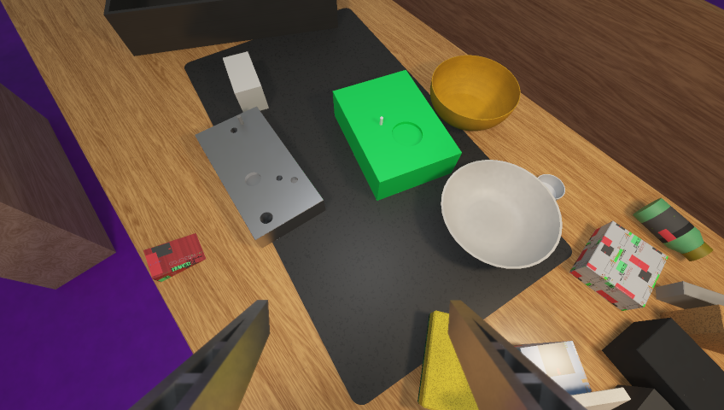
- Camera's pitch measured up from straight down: 26°
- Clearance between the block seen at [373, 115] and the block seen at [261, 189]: 8 cm
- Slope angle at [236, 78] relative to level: 0°
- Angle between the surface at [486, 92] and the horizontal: 43°
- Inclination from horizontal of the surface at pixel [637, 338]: 90°
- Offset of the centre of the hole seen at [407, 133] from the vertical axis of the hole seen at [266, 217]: 24 cm
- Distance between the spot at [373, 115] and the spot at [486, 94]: 24 cm
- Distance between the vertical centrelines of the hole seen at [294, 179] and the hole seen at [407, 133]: 18 cm
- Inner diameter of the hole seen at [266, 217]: 2 cm
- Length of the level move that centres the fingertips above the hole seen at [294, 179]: 24 cm
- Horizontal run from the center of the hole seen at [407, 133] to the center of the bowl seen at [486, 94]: 16 cm
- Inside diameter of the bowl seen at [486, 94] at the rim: 14 cm
